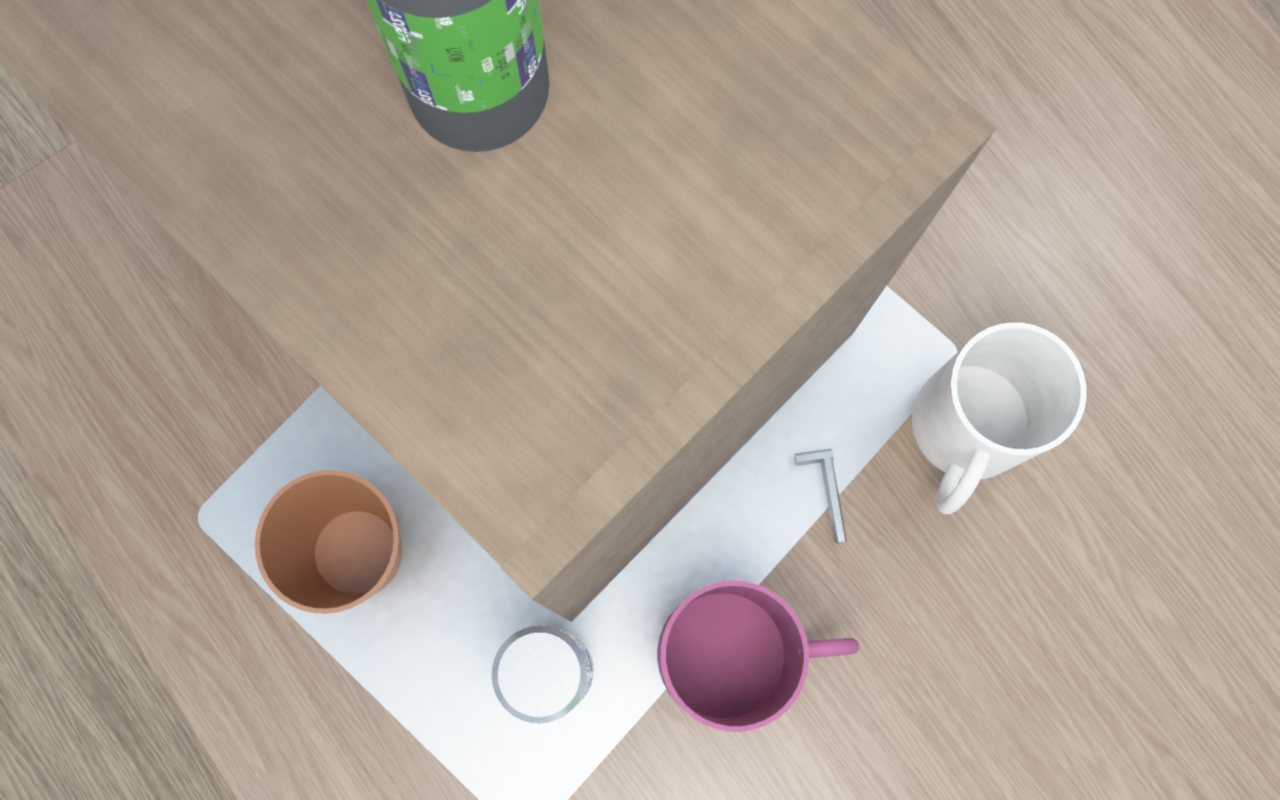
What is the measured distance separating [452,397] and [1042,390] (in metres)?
0.459

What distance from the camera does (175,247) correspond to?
2.936ft

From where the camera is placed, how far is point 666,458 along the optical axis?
0.512 metres

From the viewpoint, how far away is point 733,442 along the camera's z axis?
752mm

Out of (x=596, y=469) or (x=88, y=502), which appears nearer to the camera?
(x=596, y=469)

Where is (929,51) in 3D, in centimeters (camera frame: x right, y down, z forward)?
(20.7, -25.0, 92.8)

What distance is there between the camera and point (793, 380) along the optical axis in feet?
2.476

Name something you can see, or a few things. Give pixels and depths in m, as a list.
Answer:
- cup [327,542]: 0.851 m
- mug [1001,402]: 0.873 m

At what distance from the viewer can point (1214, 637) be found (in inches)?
33.43

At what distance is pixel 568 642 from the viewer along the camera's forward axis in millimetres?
713

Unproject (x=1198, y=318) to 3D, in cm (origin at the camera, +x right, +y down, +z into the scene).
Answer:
(38.4, -5.6, 89.1)

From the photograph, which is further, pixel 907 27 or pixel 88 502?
pixel 907 27

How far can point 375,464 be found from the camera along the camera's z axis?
34.08 inches

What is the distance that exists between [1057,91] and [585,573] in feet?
1.765

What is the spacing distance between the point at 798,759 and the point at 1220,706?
277mm

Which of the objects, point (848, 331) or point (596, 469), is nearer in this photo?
point (596, 469)

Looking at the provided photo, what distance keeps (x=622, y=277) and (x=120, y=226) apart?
516 millimetres

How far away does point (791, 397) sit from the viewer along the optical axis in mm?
877
